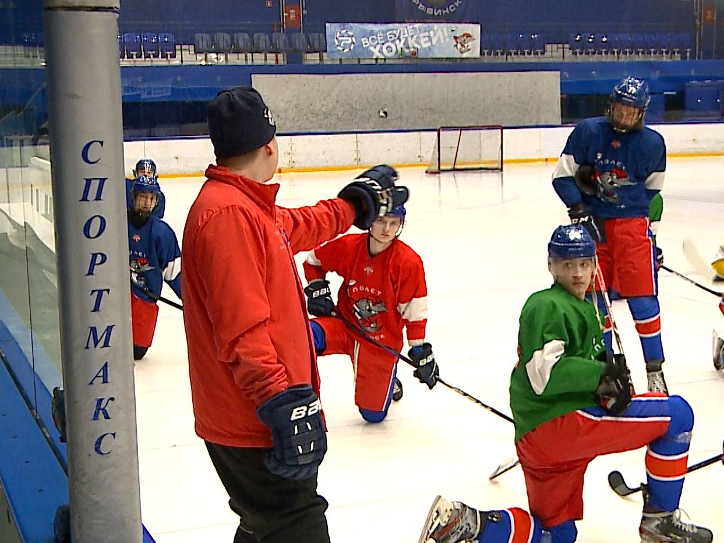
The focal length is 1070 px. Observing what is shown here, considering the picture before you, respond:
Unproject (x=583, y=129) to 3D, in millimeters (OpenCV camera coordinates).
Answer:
(1008, -647, 4853)

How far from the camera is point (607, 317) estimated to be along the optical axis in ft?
13.2

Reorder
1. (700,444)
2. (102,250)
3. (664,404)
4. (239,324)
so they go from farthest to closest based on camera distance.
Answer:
(700,444)
(664,404)
(239,324)
(102,250)

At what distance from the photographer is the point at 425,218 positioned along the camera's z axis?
1084 centimetres

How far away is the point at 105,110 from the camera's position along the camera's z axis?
1.46m

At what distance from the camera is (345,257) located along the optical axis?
4.36m

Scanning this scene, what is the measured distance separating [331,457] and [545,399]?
4.19 ft

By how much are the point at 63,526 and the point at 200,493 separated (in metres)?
1.97

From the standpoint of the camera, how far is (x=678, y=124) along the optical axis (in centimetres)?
1810

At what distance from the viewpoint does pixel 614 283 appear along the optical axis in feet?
16.3

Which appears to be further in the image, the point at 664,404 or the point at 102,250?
the point at 664,404

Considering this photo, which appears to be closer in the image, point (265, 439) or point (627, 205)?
point (265, 439)

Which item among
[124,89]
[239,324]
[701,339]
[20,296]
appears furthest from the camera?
[124,89]

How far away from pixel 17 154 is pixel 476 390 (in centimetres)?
309

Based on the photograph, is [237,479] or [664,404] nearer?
[237,479]

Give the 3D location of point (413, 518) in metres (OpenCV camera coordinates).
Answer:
(0.16, 0.77, 3.36)

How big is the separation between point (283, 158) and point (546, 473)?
1361cm

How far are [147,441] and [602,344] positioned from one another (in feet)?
6.42

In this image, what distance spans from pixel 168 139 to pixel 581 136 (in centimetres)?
1177

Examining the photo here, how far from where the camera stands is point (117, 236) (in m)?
1.52

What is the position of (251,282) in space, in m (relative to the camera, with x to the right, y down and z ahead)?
(-0.19, 0.02, 1.84)

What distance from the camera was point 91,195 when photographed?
1473mm

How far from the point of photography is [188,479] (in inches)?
147
